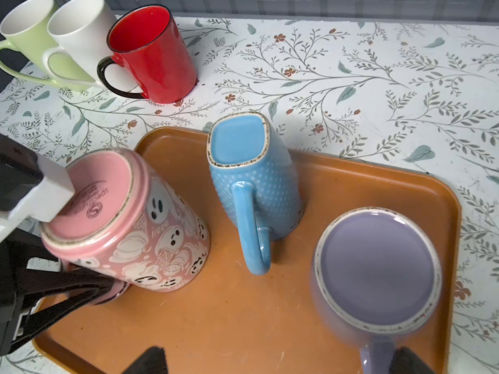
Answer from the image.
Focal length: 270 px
Suppose the picture were reflected as in a mirror. Where would the red mug at (164, 53) sit relative to the gripper, right or left?
(1) left
(2) right
2
A robot must accept the correct claim about distance to the camera. Which does it accept: the purple mug at (377, 265) is nearer or the red mug at (164, 53) is nearer?
(1) the red mug is nearer
(2) the purple mug is nearer
2
Going to the blue mug at (253, 171) after the pink mug at (127, 230), would the gripper head right or left?
(1) left
(2) right
2
In 'the red mug at (164, 53) is ___ the camera than the purple mug at (377, 265)', which phrase, farther from or closer to, would make the sentence right?
(1) farther from
(2) closer to
1
Is it untrue that the pink mug at (127, 230) is not left of the blue mug at (253, 171)?
(1) yes
(2) no
1
If you ran np.flipud on the photo, which side would the red mug at (164, 53) appear on, left or right?
(1) left
(2) right
1
